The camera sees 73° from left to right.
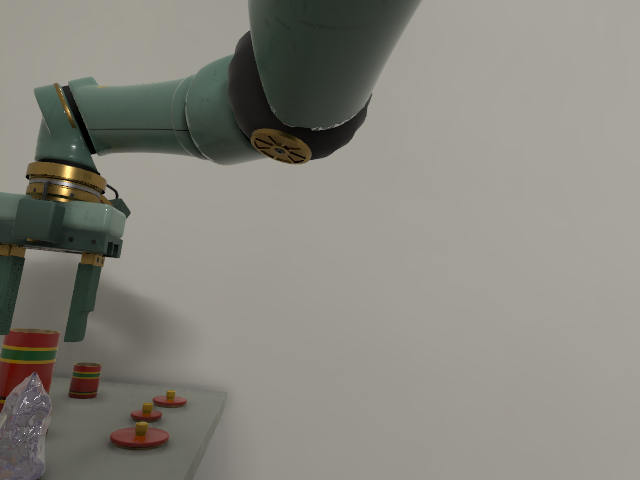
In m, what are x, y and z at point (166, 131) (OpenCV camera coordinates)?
(-0.121, -0.086, 0.343)

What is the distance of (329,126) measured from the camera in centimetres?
24.7

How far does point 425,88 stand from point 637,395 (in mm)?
844

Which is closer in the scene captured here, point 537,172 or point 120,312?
point 120,312

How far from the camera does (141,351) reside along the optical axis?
34.04 inches

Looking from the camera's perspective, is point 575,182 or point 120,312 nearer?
point 120,312

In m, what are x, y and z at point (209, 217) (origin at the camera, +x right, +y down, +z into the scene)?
(-0.235, -0.048, 0.921)

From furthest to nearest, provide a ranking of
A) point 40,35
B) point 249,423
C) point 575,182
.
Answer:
point 575,182 > point 40,35 > point 249,423

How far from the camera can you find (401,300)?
0.940 meters

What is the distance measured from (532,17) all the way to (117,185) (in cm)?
107.3

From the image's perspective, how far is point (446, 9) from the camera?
1.066m

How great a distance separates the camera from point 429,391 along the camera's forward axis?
917 mm

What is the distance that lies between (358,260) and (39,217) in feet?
2.142

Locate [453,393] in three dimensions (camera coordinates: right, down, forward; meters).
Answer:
(0.284, 0.326, 0.922)

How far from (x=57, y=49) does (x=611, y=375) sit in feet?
4.640

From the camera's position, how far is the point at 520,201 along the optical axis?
1.009 m

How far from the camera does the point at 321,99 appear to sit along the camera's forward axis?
0.217m

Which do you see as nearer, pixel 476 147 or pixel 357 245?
pixel 357 245

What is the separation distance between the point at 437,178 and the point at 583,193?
36.0 cm

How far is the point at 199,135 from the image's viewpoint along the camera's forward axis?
1.029 ft

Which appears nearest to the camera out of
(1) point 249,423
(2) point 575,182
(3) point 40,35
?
(1) point 249,423

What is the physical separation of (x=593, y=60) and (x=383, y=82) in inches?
21.69

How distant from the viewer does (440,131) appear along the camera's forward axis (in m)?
1.013
